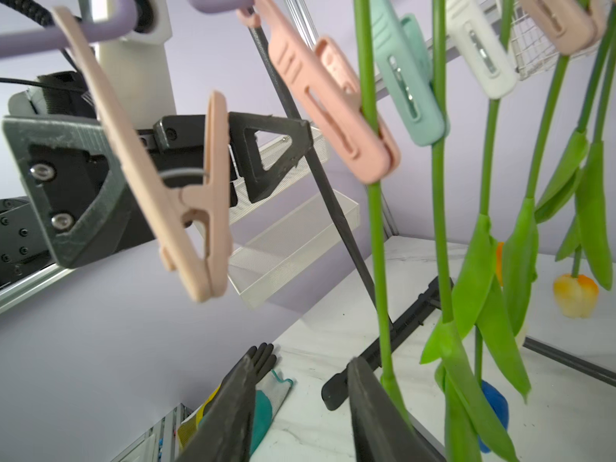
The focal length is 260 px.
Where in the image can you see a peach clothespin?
[173, 200]

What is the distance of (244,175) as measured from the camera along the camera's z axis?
7.79 inches

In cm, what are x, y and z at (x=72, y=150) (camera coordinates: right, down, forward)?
(-10.4, -3.3, 11.0)

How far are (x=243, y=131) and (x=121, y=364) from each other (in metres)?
0.62

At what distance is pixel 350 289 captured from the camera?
676mm

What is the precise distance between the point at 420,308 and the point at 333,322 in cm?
19.9

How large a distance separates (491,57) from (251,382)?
0.541ft

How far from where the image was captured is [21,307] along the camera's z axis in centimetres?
47.6

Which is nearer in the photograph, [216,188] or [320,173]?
[216,188]

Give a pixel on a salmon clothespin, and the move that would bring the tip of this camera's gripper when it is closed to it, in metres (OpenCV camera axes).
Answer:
[334,107], offset (0.011, -0.086, -0.012)

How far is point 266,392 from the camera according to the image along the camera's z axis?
0.50 m

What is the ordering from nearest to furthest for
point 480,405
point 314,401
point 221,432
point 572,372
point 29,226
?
point 221,432 < point 480,405 < point 29,226 < point 572,372 < point 314,401

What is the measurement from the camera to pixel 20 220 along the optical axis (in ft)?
0.60

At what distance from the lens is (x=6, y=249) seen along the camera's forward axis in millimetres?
184

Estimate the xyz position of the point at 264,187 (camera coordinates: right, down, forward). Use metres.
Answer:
(-0.032, -0.030, 0.190)

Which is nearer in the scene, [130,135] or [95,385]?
[130,135]

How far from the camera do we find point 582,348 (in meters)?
0.33

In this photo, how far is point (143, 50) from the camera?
155mm

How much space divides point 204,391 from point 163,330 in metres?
0.18
